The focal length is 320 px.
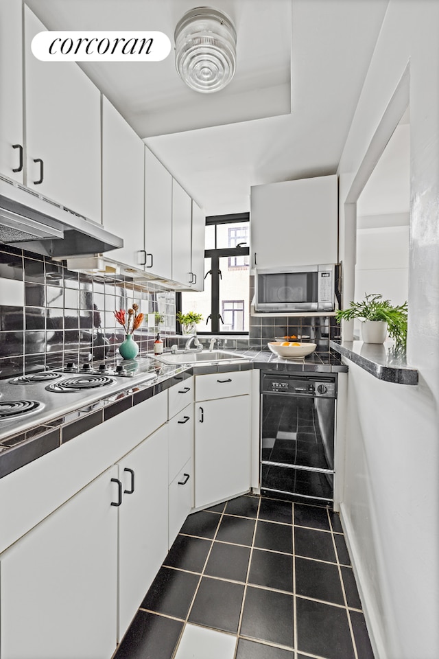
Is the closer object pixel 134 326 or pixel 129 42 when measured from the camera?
pixel 129 42

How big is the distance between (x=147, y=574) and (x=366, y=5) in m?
2.39

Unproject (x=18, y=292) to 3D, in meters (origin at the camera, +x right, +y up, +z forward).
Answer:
(-0.90, 0.17, 1.42)

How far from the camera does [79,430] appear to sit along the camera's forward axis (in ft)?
3.04

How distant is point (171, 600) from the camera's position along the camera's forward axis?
1362mm

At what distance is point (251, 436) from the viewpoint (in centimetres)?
222

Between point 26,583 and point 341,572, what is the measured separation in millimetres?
1436

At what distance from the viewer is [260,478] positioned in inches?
86.7

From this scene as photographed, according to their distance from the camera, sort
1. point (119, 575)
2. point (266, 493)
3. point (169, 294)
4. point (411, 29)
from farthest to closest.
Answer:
point (169, 294)
point (266, 493)
point (119, 575)
point (411, 29)

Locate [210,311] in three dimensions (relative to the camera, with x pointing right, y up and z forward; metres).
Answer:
(-0.10, 0.18, 3.29)

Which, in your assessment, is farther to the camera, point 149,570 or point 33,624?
point 149,570

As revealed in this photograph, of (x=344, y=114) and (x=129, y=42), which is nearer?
(x=129, y=42)

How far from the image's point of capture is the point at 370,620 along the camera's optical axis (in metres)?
1.21

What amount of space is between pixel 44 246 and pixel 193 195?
1.72 metres

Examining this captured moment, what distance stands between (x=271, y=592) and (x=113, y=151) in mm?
2234

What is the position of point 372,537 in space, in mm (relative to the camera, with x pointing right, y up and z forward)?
(598, -809, 1243)

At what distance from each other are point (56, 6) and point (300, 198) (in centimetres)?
176

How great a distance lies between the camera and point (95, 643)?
98cm

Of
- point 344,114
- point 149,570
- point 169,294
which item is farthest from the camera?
point 169,294

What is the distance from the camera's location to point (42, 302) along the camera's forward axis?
156cm

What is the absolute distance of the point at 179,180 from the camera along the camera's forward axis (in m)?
2.62

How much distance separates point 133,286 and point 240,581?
1887 millimetres

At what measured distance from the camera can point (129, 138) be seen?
1.79 m
